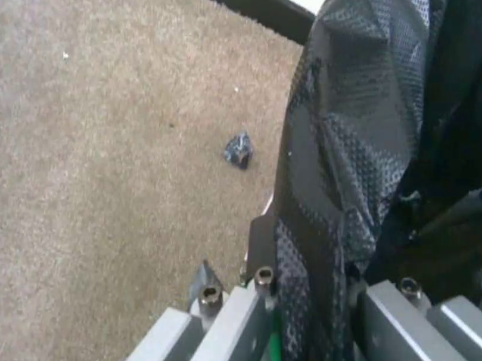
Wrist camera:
[request] What gripper opening do I need for the small scrap @ 239,149?
[reply] From the image, the width of the small scrap @ 239,149 is estimated at 0.039 metres.
